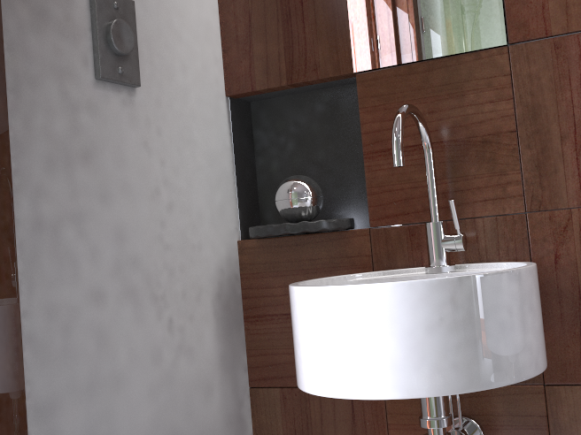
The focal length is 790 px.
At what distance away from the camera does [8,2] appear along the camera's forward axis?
1220 millimetres

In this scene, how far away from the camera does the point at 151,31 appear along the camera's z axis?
153cm

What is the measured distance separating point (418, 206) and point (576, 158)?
31 centimetres

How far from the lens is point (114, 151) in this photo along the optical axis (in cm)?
140

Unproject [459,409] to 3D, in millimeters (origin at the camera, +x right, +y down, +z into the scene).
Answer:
(313, 357, 1451)

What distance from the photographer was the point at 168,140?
154 centimetres

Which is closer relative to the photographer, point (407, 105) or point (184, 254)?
point (407, 105)

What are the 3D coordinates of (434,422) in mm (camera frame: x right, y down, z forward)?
(244, 347, 1329)

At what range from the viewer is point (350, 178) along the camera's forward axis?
172 cm

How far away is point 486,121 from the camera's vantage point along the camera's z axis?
1463mm

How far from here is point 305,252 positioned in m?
1.65

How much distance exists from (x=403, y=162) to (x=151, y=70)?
0.53 meters

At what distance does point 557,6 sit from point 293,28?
0.55 metres

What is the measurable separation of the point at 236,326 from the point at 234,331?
1 cm

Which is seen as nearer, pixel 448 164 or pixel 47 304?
pixel 47 304

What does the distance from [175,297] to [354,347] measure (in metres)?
0.49

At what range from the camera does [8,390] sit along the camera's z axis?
116 centimetres

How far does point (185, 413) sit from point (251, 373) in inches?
9.1

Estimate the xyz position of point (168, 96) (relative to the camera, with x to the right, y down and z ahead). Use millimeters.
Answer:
(-238, -238, 1556)

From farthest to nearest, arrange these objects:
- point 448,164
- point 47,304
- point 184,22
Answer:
point 184,22, point 448,164, point 47,304

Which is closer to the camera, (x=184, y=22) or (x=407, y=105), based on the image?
(x=407, y=105)

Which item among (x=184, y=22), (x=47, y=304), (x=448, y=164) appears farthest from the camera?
(x=184, y=22)

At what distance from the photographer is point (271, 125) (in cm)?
182
